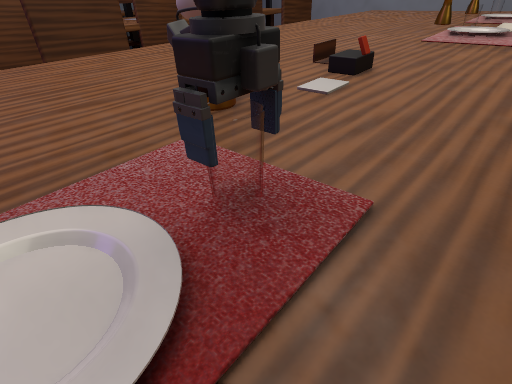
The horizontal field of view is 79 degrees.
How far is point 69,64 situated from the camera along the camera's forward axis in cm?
122.6

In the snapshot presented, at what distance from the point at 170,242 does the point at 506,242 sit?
0.335m

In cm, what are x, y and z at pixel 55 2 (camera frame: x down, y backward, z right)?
(-99.3, -163.0, -105.1)

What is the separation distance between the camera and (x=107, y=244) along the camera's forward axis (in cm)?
30.5

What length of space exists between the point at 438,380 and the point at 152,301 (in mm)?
208

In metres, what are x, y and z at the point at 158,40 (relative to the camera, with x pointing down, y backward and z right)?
(-1.488, -3.055, -0.958)

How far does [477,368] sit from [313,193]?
8.88 inches

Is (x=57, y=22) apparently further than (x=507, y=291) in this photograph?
Yes

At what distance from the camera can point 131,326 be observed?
223 millimetres

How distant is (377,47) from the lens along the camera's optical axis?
1327 mm

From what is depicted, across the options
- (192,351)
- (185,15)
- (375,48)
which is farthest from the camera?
(375,48)

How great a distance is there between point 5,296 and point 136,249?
109 millimetres

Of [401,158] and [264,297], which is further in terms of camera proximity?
[401,158]

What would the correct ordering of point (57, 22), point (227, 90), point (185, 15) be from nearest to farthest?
point (227, 90), point (185, 15), point (57, 22)

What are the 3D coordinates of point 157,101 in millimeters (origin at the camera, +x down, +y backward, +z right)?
(-223, -767, -243)

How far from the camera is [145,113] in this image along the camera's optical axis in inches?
27.27

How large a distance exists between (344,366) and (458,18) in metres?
2.851

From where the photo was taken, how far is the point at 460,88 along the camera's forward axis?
77.6cm

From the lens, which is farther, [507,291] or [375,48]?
[375,48]

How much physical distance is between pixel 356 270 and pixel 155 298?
17.9 cm

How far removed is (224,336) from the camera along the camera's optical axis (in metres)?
0.231

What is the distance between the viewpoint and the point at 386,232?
0.334 meters

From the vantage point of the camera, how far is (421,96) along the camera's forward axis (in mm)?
732
